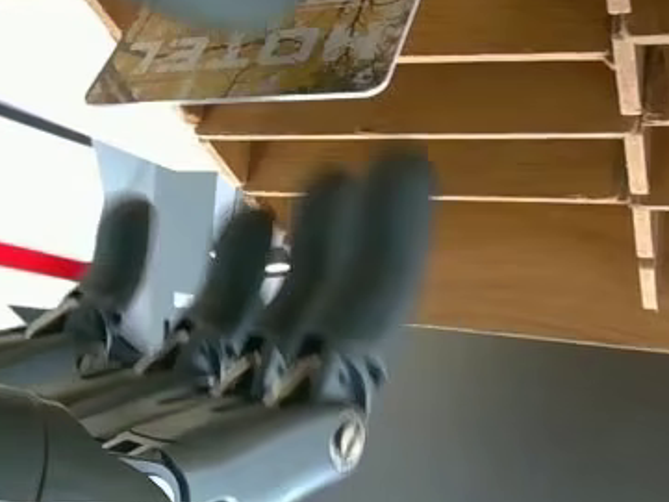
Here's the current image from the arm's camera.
At what distance from the camera does the surface at (73, 54) appear? Use a full sentence.
Answer:
Looking through the camera, the surface at (73, 54) is about 18 inches away.
Is the surface at (445, 497) less than 21 inches from the camera?
Answer:
yes
please estimate depth for the surface at (627, 91)
Use a full sentence.
Answer:
The surface at (627, 91) lies at roughly 6 inches from the camera.
At what distance from the camera does the surface at (582, 271) appear? Use a full sentence.
Answer:
The range from the camera to the surface at (582, 271) is 9 inches.
Is the surface at (460, 223) nearer the camera than the surface at (662, 475), or is it the reverse? Use a full sentence.
Answer:
Depth-wise, of the surface at (460, 223) and the surface at (662, 475), the nearer is the surface at (460, 223).
Measure the straight-line distance from the surface at (627, 91) to the surface at (662, 475). Use a full sentence.
Answer:
From the surface at (627, 91) to the surface at (662, 475) it is 7 inches.
How far do you reckon the surface at (582, 271) is from the surface at (73, 54)? Use a full sentence.
Answer:
The distance from the surface at (582, 271) to the surface at (73, 54) is 14 inches.
Find the depth of the surface at (126, 63). Use a full sentence.
Answer:
In camera coordinates, the surface at (126, 63) has a depth of 5 inches.
